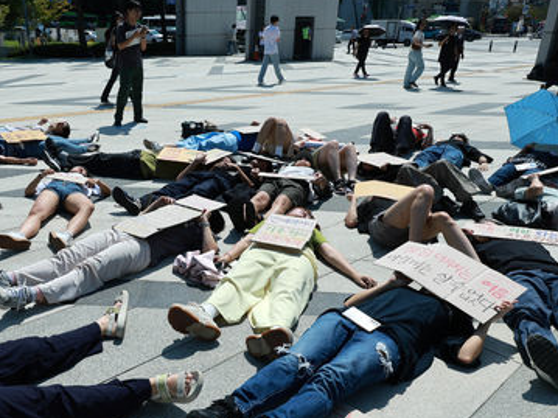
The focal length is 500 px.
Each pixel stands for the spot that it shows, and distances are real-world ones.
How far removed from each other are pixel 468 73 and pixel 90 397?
68.7 feet

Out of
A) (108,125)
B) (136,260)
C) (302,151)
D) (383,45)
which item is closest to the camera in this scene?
(136,260)

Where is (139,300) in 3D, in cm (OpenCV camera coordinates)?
(-106, 69, 365)

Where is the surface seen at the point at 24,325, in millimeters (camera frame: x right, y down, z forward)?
(-1741, 799, 3168)

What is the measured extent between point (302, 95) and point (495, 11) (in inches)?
3348

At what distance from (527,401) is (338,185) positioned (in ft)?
12.0

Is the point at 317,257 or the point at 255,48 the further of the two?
the point at 255,48

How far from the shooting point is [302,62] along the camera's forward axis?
2342 centimetres

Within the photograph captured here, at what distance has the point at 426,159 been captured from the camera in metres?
6.77

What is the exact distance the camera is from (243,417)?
2.38 metres

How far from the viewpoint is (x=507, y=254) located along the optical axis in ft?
14.4

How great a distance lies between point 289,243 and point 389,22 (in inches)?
1718

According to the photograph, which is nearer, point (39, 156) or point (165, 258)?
point (165, 258)

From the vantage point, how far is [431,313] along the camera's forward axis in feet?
11.0

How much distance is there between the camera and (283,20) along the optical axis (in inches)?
907

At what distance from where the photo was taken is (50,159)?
653cm

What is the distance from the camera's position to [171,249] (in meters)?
4.25

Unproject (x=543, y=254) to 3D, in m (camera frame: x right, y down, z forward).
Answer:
(2.00, 0.35, 4.36)

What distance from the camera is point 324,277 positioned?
428 centimetres

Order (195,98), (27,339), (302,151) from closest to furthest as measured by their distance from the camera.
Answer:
1. (27,339)
2. (302,151)
3. (195,98)

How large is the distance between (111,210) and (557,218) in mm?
4513

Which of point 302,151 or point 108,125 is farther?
point 108,125

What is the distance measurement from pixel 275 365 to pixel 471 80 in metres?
18.0
